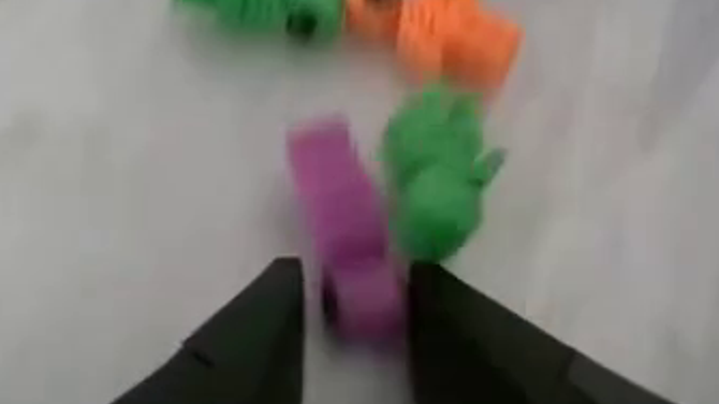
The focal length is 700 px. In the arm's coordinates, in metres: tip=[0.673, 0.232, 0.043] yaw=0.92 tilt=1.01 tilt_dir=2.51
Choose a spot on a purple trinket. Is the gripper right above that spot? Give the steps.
Purple trinket: pixel (338, 213)
Spot straight below the gripper: (354, 291)
Gap right in the image ≈ -0.002 m
Gap up in the image ≈ 0.011 m
Image right, in the arm's axes = (cos(yaw), sin(yaw)) = (cos(0.92), sin(0.92)) = (0.606, 0.796)
Image up, in the arm's axes = (-sin(yaw), cos(yaw)) = (-0.796, 0.606)
Move = gap right · image right + gap up · image up = -0.002 · (0.606, 0.796) + 0.011 · (-0.796, 0.606) = (-0.010, 0.005) m
New position = tip + move = (0.673, 0.232) + (-0.010, 0.005) = (0.663, 0.237) m
Distance to move = √((-0.010)² + 0.005²) = 0.011 m
Lined up (within 0.02 m)? 0.011 < 0.02, so yes
